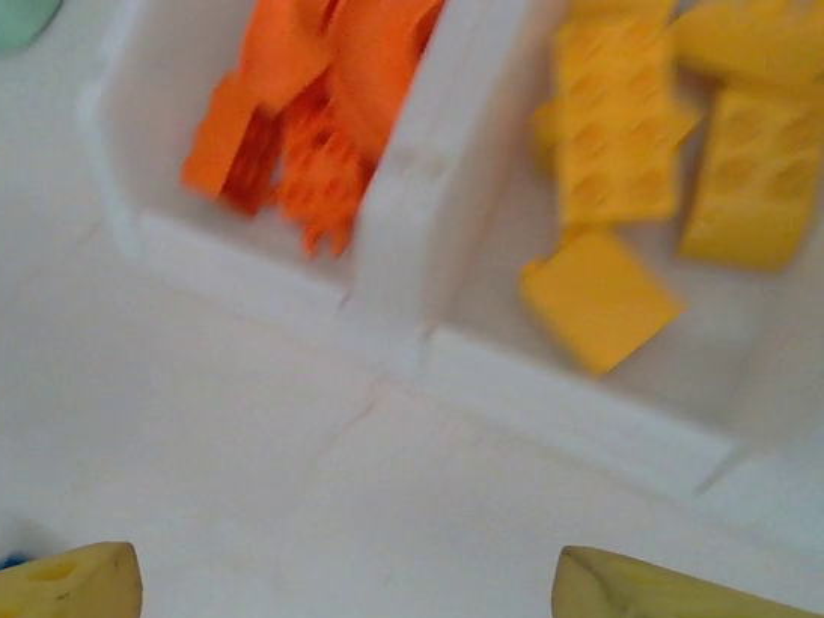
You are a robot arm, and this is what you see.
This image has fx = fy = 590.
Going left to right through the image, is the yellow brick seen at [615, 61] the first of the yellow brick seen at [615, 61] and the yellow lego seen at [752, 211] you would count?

yes

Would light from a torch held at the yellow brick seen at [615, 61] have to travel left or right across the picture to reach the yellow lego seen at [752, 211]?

right

